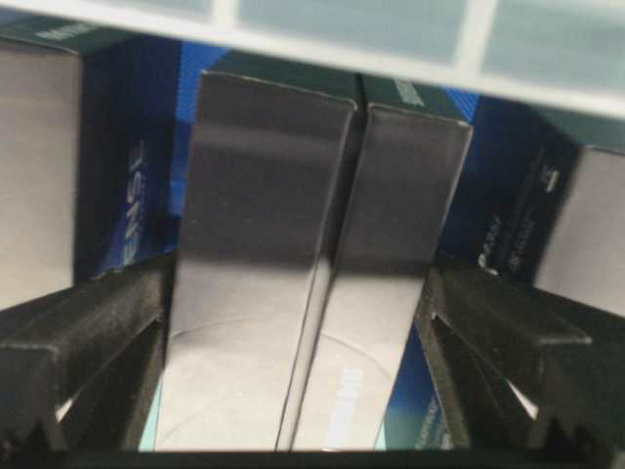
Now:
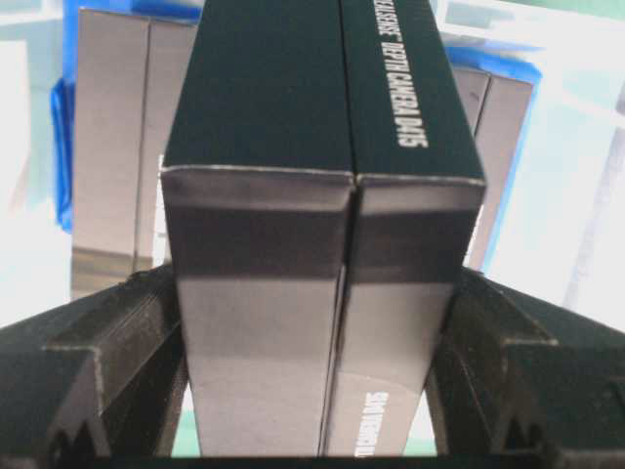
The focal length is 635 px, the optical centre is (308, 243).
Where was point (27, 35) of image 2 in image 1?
out of view
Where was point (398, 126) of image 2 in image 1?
moved
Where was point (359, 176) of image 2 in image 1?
moved
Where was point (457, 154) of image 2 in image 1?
moved
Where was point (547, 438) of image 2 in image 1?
on the gripper
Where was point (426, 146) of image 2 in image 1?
moved
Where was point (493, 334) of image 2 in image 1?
on the gripper
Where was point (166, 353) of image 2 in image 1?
on the gripper
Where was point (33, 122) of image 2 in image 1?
out of view
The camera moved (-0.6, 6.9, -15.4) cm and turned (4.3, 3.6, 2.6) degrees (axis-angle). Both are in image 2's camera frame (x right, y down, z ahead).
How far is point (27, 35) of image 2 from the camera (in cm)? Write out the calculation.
In image 1: out of view, so can't triangulate
Estimated depth ≈ 32.7 cm
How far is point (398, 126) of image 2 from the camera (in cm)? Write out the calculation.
In image 1: it moved, so can't triangulate
Estimated depth ≈ 10.7 cm
